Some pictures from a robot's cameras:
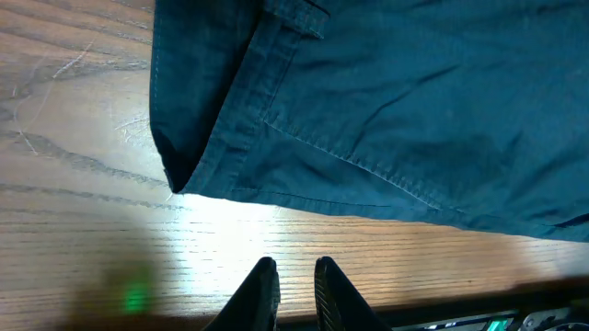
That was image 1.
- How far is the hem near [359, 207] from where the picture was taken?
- 217 mm
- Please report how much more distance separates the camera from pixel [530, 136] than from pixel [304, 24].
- 88 mm
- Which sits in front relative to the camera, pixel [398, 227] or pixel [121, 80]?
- Pixel [121, 80]
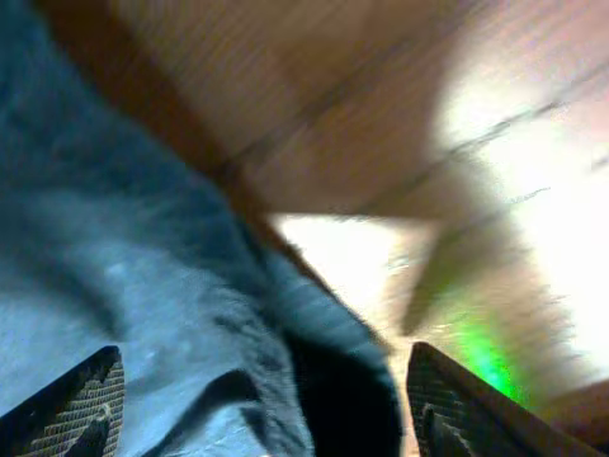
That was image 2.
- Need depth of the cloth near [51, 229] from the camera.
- 77 mm
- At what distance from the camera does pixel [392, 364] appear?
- 113 mm
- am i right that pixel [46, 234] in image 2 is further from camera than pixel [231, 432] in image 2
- No
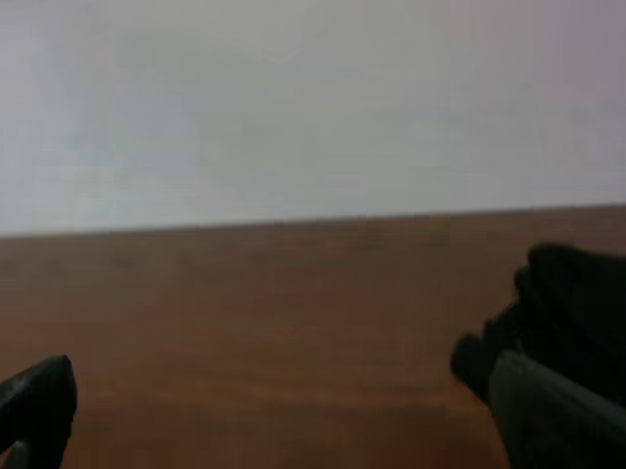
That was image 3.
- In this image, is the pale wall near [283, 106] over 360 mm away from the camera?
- Yes
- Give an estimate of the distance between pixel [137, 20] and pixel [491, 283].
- 526 mm
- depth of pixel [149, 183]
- 617 mm
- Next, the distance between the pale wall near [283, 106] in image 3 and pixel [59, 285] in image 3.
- 376 mm
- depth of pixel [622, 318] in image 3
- 303 mm
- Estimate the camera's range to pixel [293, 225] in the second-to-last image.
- 81 mm
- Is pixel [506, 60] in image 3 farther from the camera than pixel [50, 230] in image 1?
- Yes
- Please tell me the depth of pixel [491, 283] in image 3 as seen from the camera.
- 451 mm
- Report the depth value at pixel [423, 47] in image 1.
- 181 mm
